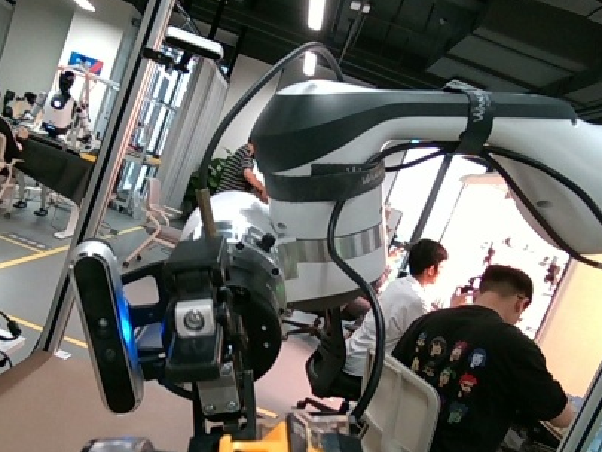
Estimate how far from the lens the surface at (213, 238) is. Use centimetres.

I'd estimate 39.7 centimetres.

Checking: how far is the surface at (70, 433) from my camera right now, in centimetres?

About 99.0 centimetres.

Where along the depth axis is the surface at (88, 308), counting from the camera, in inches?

Around 13.1 inches.

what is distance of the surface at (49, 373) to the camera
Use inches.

46.9 inches from the camera.

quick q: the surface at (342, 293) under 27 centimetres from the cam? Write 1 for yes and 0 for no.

0

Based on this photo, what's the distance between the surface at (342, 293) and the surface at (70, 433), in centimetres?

approx 73.5 centimetres

